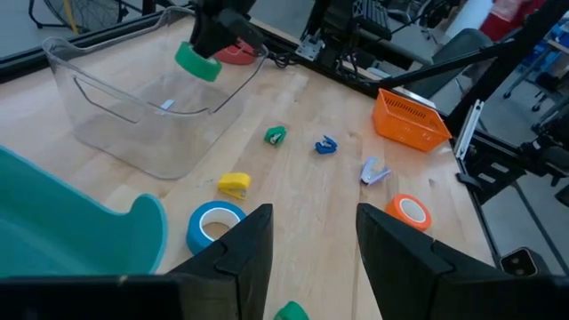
I want to know how far pixel (321, 130) is from the camera.
A: 536 millimeters B: 4036 millimeters C: 2059 millimeters D: 1050 millimeters
A: 536 millimeters
What distance is pixel (156, 33) from the camera at?
A: 922 millimeters B: 585 millimeters C: 1454 millimeters
B: 585 millimeters
What depth does the camera see pixel (380, 54) at?
A: 988 millimeters B: 3071 millimeters C: 1742 millimeters
A: 988 millimeters
What's the camera's distance to pixel (37, 132)?
A: 320 millimeters B: 617 millimeters C: 2283 millimeters D: 1186 millimeters
A: 320 millimeters
Which of pixel (124, 187) and pixel (391, 207) is at the front, depth-wise?
A: pixel (391, 207) B: pixel (124, 187)
B: pixel (124, 187)
Estimate how far from the lens pixel (538, 79) is.
A: 6716 millimeters B: 4511 millimeters
B: 4511 millimeters
what's the real distance pixel (124, 187) to pixel (391, 207)
A: 245 millimeters B: 708 millimeters C: 349 millimeters D: 497 millimeters
C: 349 millimeters
